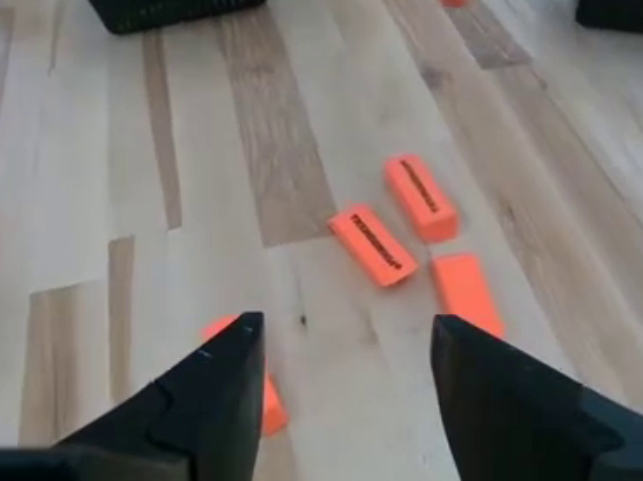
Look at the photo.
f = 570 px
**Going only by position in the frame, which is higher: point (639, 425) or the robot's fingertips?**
the robot's fingertips

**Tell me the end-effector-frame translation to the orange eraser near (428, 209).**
6.2 cm to the right; 3.8 cm down; 20.5 cm forward

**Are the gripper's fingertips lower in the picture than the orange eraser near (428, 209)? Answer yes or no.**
yes

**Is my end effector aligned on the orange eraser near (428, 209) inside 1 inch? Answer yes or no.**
no

